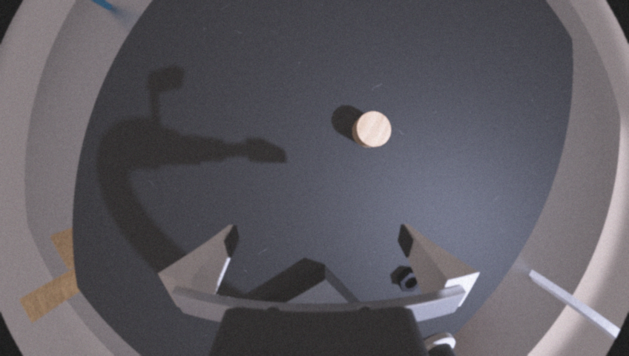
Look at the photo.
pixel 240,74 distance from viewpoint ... 0.25 m.
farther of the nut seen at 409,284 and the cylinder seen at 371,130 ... The nut.
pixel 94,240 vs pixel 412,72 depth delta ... 0.05 m.
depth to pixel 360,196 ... 0.26 m.
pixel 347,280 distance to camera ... 0.27 m.
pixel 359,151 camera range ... 0.25 m.
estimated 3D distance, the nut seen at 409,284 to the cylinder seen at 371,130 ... 0.23 m.
